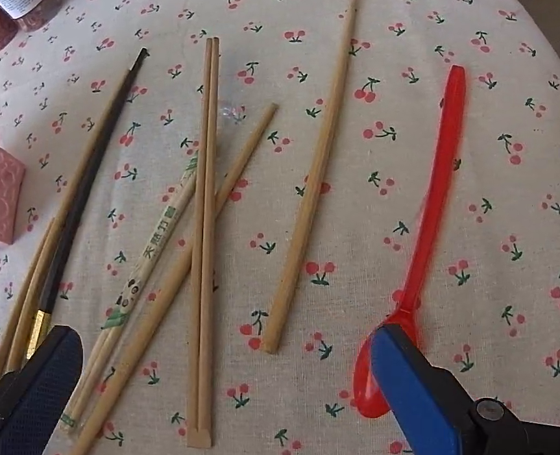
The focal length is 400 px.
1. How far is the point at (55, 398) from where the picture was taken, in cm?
8.6 centimetres
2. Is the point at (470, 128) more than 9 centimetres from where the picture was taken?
Yes
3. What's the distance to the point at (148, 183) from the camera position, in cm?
22.6 centimetres
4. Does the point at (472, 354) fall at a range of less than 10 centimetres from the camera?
No
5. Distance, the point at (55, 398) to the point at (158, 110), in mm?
200 millimetres
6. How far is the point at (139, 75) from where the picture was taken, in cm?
25.8 centimetres
